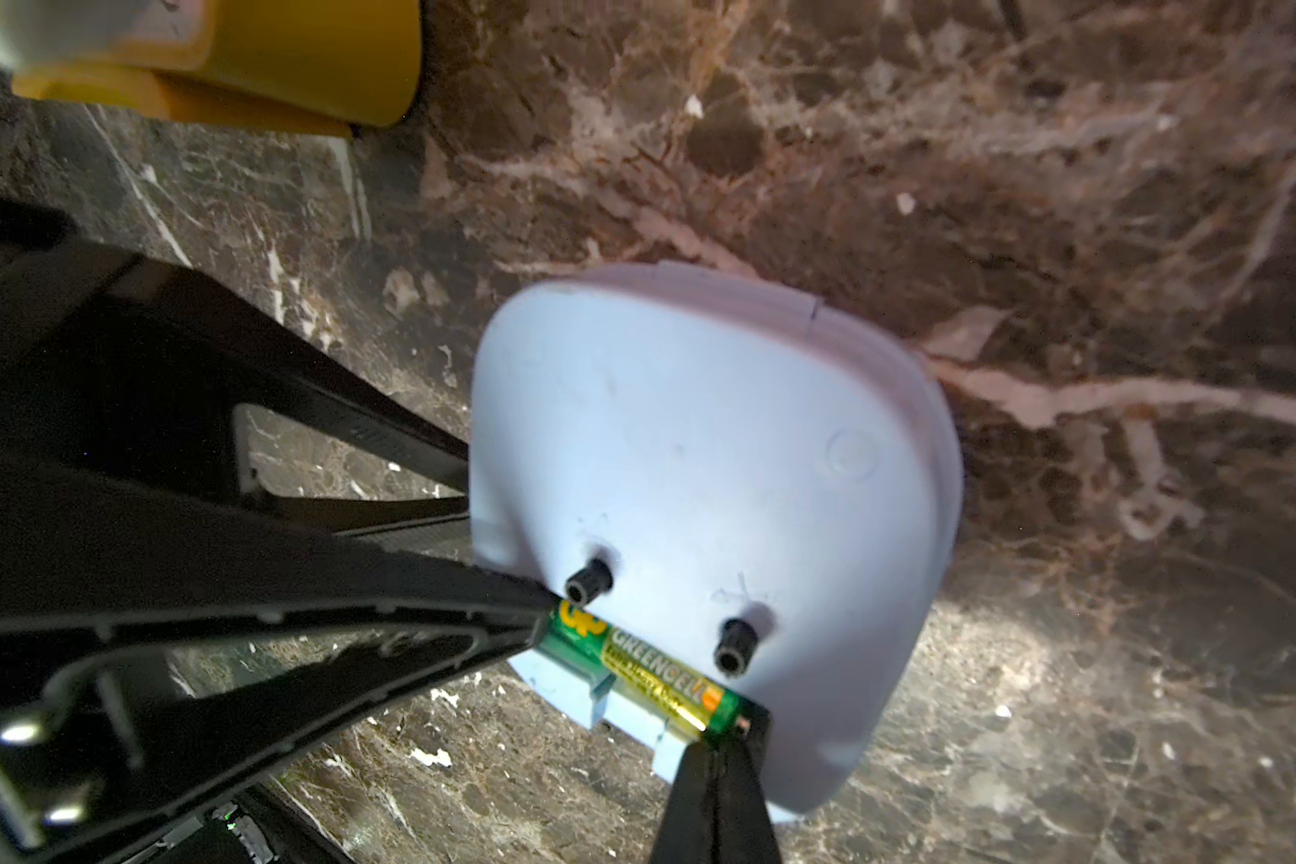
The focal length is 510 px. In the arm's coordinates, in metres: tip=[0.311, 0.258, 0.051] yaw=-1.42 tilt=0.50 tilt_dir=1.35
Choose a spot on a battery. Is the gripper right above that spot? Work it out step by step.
Battery: at (641, 664)
Going straight down, the gripper lands at: (785, 640)
Error right in the image ≈ -0.015 m
Error up in the image ≈ 0.016 m, ignoring height (the point only appears below the landing spot because of the viewpoint)
Image right, in the arm's axes = (cos(yaw), sin(yaw)) = (cos(-1.42), sin(-1.42)) = (0.150, -0.989)
Image up, in the arm's axes = (-sin(yaw), cos(yaw)) = (0.989, 0.150)
Move = error right * image right + error up * image up = -0.015 * (0.150, -0.989) + 0.016 * (0.989, 0.150) = (0.014, 0.017) m
New position = tip + move = (0.311, 0.258) + (0.014, 0.017) = (0.325, 0.275) m
Distance to move = sqrt(0.014^2 + 0.017^2) = 0.022 m
Lined up (within 0.02 m)? 0.022 >= 0.02, so no
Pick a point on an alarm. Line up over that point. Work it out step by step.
Alarm: at (696, 444)
Going straight down, the gripper lands at: (785, 640)
Error right in the image ≈ 0.000 m
Error up in the image ≈ 0.058 m
Image right, in the arm's axes = (cos(yaw), sin(yaw)) = (cos(-1.42), sin(-1.42)) = (0.150, -0.989)
Image up, in the arm's axes = (-sin(yaw), cos(yaw)) = (0.989, 0.150)
Move = error right * image right + error up * image up = 0.000 * (0.150, -0.989) + 0.058 * (0.989, 0.150) = (0.057, 0.009) m
New position = tip + move = (0.311, 0.258) + (0.057, 0.009) = (0.368, 0.267) m
Distance to move = sqrt(0.057^2 + 0.009^2) = 0.058 m
Lined up before moving (within 0.02 m)? 0.058 >= 0.02, so no
